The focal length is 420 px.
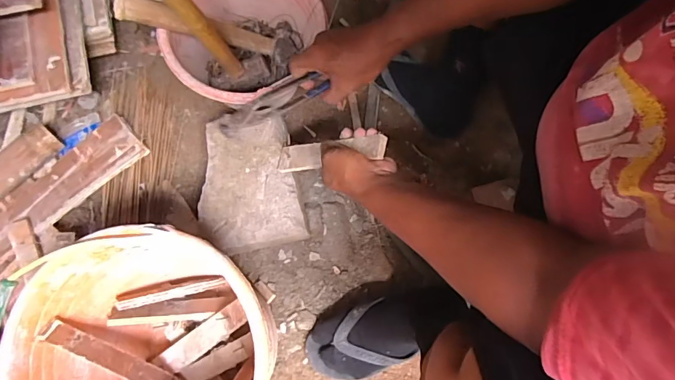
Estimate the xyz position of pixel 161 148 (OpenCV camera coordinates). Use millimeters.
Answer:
(-322, -76, 777)

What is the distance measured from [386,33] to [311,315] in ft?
1.48

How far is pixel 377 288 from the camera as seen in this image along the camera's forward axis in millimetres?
699

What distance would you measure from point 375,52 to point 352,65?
29 millimetres

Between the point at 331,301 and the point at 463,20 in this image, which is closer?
the point at 463,20

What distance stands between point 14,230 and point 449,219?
72.6 centimetres

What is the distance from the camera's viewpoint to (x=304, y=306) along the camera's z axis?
0.69 meters

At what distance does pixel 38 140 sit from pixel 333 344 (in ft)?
2.02

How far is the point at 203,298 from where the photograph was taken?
639 mm

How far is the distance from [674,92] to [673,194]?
79mm

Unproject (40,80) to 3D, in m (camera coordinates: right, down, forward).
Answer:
(-0.468, -0.173, 0.672)

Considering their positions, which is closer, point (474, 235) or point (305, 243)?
point (474, 235)

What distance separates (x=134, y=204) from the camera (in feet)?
2.46

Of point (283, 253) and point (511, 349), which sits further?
point (283, 253)

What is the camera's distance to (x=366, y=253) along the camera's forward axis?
73.0 centimetres

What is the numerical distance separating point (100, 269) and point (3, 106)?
34.8 centimetres

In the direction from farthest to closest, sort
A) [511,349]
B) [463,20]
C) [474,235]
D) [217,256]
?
[217,256] → [463,20] → [474,235] → [511,349]

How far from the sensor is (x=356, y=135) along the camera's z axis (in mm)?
522

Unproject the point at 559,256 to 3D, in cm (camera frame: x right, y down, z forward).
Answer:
(15.5, 4.7, 29.1)

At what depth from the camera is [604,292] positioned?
230mm

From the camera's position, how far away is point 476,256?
1.043 feet

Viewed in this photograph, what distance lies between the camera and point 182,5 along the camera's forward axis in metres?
0.53

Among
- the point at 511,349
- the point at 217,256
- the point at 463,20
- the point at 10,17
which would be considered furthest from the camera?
the point at 10,17
